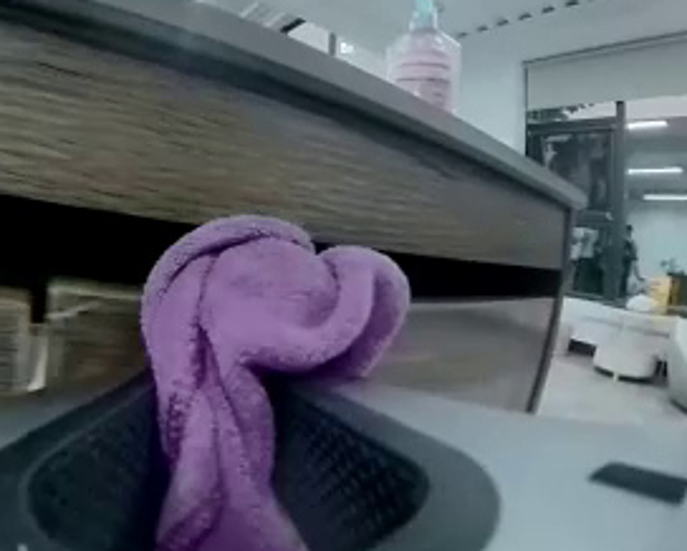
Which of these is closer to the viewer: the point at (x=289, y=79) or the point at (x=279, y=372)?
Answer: the point at (x=279, y=372)
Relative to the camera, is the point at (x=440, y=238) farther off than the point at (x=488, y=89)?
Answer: no
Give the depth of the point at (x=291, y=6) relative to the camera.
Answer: approximately 307.6 cm
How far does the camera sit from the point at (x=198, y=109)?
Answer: approximately 10.0 cm
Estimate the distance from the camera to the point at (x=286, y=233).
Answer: approximately 10.5 cm
